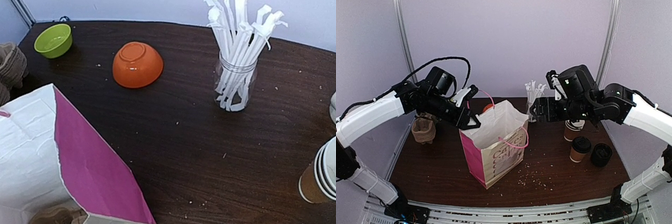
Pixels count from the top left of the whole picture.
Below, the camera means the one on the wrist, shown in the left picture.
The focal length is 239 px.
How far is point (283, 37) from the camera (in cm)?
49.3
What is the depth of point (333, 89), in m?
0.396
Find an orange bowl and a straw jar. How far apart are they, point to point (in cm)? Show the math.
Orange bowl: pixel (137, 65), depth ≈ 48.5 cm
Straw jar: pixel (234, 68), depth ≈ 33.5 cm
Offset in the image plane ≈ 15.0 cm
Depth offset = 48.5 − 33.5 = 15.0 cm
Total distance = √(offset in the image plane² + depth offset²) = √(15.0² + 15.0²) = 21.2 cm
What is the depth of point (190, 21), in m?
0.579
